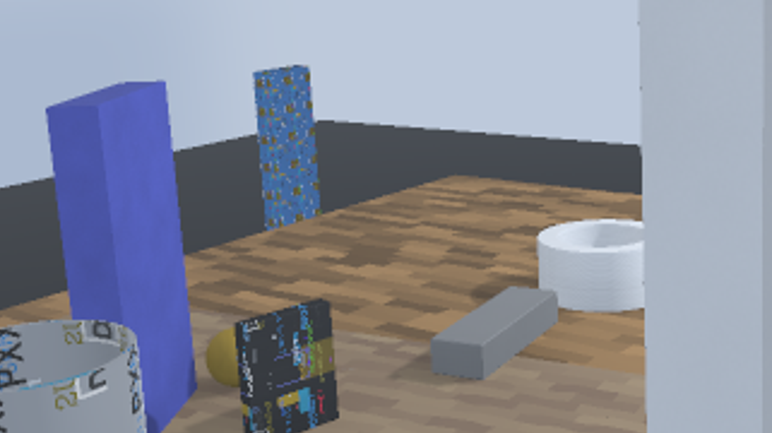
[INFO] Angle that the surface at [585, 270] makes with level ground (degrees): 90
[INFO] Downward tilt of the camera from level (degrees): 13
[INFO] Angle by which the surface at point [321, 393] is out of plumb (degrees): 0
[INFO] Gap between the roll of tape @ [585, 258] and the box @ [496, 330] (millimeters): 38
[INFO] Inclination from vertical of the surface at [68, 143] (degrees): 0
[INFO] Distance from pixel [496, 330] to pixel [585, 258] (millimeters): 138
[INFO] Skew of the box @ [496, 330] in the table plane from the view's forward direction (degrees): 32
